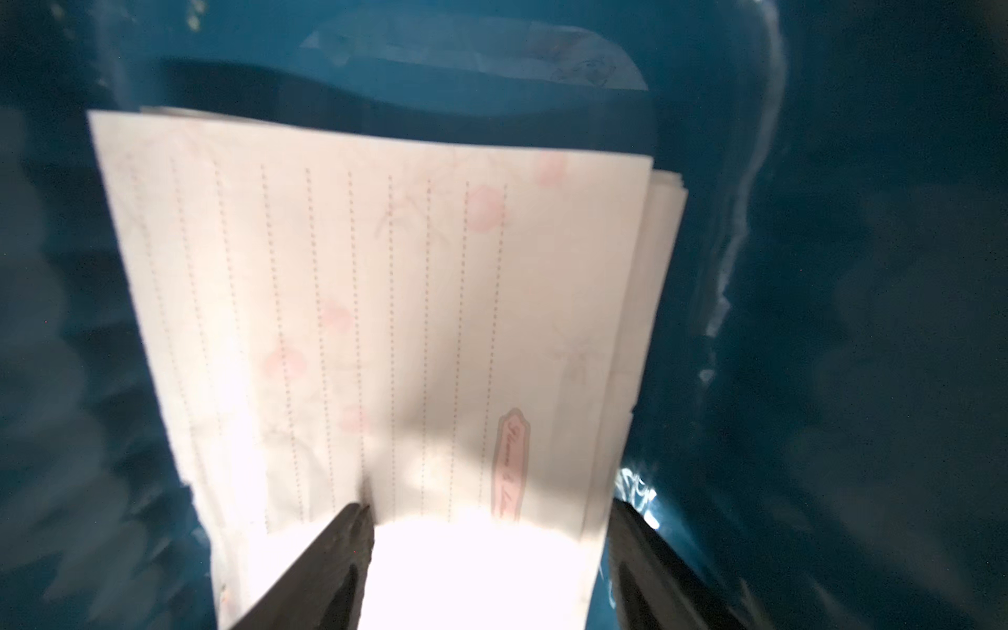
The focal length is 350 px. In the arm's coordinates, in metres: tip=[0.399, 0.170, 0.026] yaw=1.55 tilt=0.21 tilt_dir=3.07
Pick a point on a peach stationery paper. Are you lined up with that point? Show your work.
Peach stationery paper: pixel (382, 300)
Spot straight below the gripper: (491, 520)
Error right in the picture ≈ -0.024 m
Error up in the picture ≈ 0.058 m
Picture right, in the arm's axes = (cos(yaw), sin(yaw)) = (cos(1.55), sin(1.55)) = (0.021, 1.000)
Picture up, in the arm's axes = (-sin(yaw), cos(yaw)) = (-1.000, 0.021)
Move = error right * picture right + error up * picture up = -0.024 * (0.021, 1.000) + 0.058 * (-1.000, 0.021) = (-0.059, -0.023) m
New position = tip + move = (0.399, 0.170) + (-0.059, -0.023) = (0.340, 0.147) m
Length of the move = sqrt((-0.059)^2 + (-0.023)^2) = 0.063 m
Lined up (within 0.02 m)? 0.063 >= 0.02, so no
